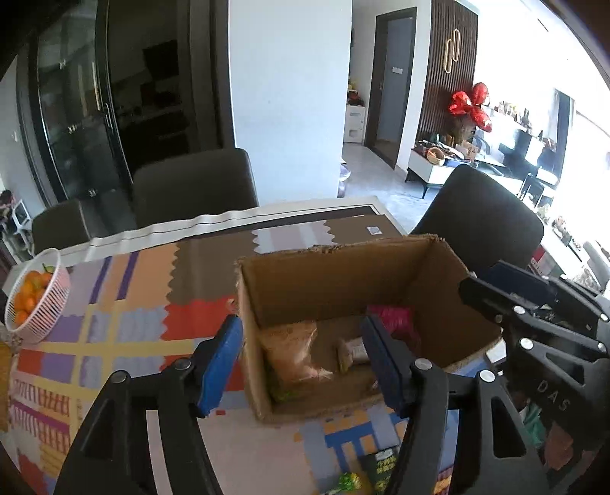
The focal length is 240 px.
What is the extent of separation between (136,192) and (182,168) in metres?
0.16

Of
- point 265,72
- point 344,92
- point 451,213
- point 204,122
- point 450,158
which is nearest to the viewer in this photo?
point 451,213

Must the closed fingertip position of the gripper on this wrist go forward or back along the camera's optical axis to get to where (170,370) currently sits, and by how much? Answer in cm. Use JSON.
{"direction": "back", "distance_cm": 6.3}

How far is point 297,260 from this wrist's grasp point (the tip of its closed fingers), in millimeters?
102

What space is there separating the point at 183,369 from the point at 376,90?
3607 mm

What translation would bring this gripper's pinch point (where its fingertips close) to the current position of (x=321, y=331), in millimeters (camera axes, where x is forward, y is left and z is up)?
(189, -27, -67)

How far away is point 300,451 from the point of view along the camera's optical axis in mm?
207

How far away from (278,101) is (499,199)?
104.8 cm

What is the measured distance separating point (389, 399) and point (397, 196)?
7.571ft

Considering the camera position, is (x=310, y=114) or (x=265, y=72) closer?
(x=265, y=72)

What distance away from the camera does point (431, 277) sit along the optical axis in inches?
10.52

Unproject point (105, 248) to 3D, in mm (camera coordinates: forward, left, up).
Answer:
(443, 502, 27)

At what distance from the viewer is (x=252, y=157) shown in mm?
1169

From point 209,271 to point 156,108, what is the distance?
3286 millimetres

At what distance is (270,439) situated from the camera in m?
0.22

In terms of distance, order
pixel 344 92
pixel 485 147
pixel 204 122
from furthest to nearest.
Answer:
pixel 485 147
pixel 204 122
pixel 344 92

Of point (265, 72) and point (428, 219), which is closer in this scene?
point (428, 219)

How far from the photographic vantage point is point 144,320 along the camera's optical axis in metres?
0.32

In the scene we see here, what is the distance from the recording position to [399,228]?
50.3 cm

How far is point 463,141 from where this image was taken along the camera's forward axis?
1857 millimetres

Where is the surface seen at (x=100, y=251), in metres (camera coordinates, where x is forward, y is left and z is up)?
(0.435, 0.516, 0.019)

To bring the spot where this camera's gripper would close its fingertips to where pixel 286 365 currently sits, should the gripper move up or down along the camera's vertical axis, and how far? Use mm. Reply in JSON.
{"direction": "down", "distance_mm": 87}

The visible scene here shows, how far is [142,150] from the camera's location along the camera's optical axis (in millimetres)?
2408

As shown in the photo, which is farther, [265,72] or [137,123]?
[137,123]

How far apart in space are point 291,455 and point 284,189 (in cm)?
132.9

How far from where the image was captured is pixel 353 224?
0.51m

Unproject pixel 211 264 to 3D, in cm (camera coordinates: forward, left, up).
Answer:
(41.6, 16.9, -1.0)
